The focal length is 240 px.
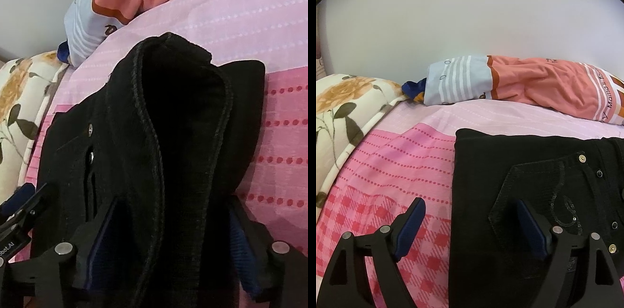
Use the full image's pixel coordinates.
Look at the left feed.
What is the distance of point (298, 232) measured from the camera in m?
0.089

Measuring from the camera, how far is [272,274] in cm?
6.1

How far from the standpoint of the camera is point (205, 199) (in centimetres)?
9.8

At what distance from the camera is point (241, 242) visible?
0.079m

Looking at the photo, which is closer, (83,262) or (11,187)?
(83,262)

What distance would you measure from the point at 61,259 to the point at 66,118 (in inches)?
8.53

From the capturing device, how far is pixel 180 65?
0.115 m

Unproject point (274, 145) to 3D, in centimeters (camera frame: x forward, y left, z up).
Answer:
(11.4, -6.2, 0.4)

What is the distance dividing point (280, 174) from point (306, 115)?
0.034m

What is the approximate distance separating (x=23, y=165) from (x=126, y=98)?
1.504 ft

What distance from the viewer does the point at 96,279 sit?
0.071 m

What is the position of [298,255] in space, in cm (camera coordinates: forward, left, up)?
(6.3, -4.6, -3.4)

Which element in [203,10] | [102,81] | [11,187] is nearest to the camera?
[203,10]

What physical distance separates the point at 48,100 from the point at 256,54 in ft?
1.516

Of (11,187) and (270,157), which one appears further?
(11,187)

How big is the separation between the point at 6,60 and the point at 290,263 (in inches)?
42.48

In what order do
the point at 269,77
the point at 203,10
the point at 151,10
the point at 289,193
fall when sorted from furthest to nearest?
the point at 151,10 > the point at 203,10 > the point at 269,77 > the point at 289,193

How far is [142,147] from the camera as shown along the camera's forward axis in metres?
0.100

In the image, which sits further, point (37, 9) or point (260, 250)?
point (37, 9)

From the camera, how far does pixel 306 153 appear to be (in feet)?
0.328

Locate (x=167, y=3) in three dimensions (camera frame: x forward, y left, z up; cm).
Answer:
(27.1, -1.4, 19.3)

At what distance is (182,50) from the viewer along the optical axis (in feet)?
0.368

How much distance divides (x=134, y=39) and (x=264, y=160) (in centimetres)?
25.7
